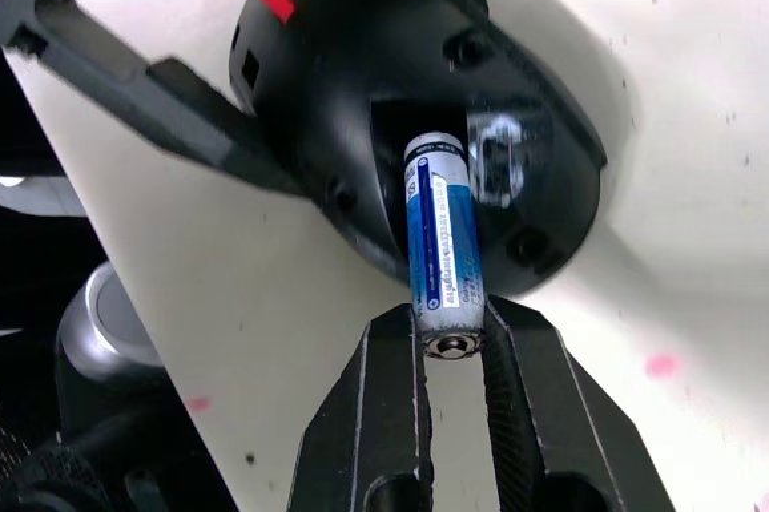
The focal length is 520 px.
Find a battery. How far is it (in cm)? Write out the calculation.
Pixel: (447, 291)
Edge pixels: (409, 249), (476, 242)
Size in the image = √((476 − 409)² + (249 − 242)²) = 67 px
True size ≈ 1.3 cm
Depth = focal length × true size / size in the image = 520 × 1.3 / 67 = 10.1 cm
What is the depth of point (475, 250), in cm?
10.3
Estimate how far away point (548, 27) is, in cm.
12.9
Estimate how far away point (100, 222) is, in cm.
18.0
